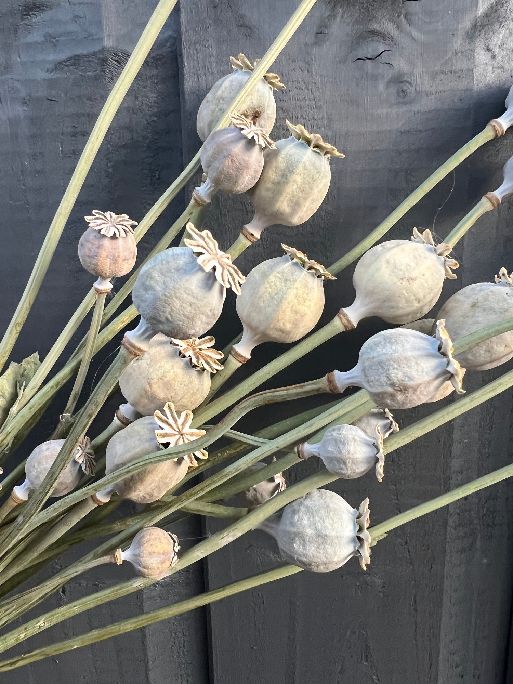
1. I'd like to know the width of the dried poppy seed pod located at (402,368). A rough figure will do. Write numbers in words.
Four centimetres
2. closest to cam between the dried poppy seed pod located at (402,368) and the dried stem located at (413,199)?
The dried poppy seed pod
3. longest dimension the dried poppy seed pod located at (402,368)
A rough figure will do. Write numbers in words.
Six centimetres
